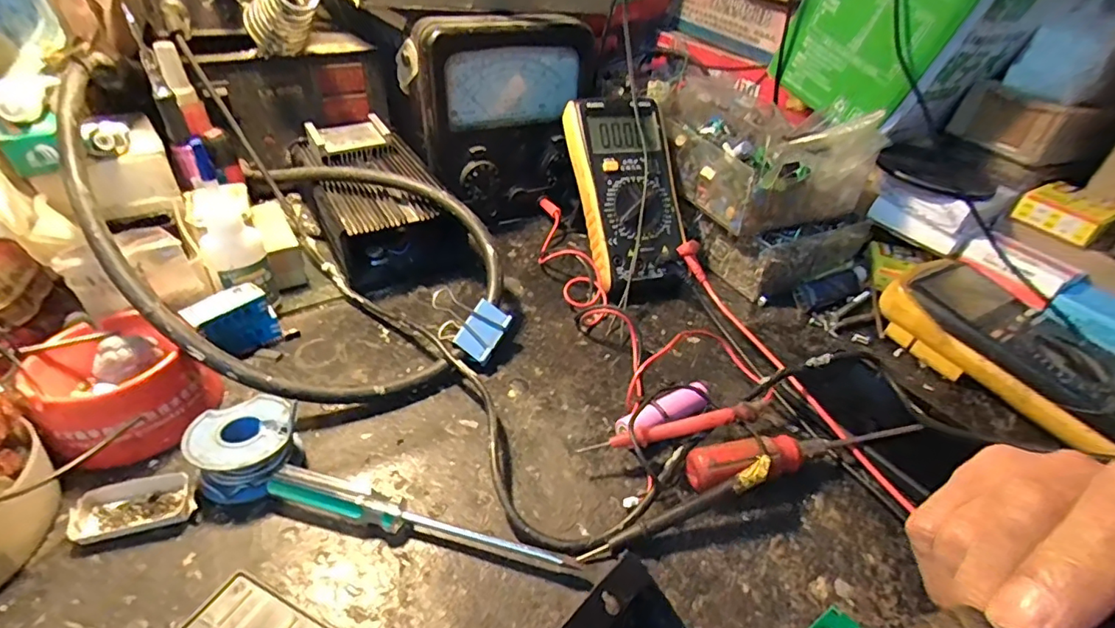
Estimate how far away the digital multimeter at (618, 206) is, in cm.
45.8
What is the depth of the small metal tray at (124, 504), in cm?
27.3
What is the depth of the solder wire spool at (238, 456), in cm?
29.4
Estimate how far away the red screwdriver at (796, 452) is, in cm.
31.7
